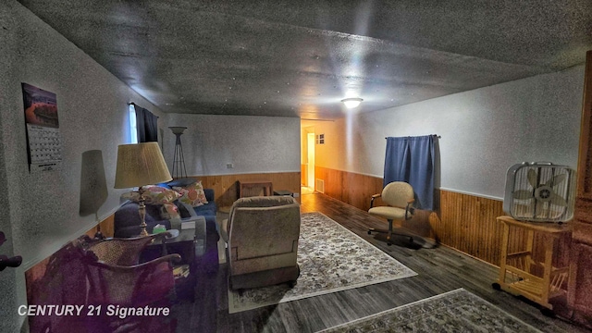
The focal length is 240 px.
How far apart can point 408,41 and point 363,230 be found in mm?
3216

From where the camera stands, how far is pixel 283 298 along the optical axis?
2.31 m

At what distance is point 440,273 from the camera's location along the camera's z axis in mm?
2771

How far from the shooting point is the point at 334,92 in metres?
3.40

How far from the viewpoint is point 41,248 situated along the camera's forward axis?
4.49 ft

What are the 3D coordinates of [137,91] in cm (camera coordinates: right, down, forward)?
(-213, -101, 321)

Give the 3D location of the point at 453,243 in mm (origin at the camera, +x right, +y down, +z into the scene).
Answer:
(2299, 1126, 3475)

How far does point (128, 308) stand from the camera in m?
1.36

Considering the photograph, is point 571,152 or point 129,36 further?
point 571,152

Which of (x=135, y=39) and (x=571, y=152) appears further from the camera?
(x=571, y=152)

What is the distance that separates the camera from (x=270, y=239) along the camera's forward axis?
235 centimetres

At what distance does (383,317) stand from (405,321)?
0.18m

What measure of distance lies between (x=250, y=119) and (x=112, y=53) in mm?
3927

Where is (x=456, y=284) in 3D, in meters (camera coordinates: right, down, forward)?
(1.71, 1.26, 2.54)

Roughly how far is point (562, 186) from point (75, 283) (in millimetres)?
3920

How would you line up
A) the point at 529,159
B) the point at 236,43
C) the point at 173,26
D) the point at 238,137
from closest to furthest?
1. the point at 173,26
2. the point at 236,43
3. the point at 529,159
4. the point at 238,137

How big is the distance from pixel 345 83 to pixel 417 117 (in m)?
1.92

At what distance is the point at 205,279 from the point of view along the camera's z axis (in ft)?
8.63

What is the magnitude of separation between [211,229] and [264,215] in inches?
43.3

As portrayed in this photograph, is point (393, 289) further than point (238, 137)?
No

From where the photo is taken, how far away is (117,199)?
2.54m

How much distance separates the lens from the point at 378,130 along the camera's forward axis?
5031 mm

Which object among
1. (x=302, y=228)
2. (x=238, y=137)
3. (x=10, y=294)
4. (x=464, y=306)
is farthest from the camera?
(x=238, y=137)
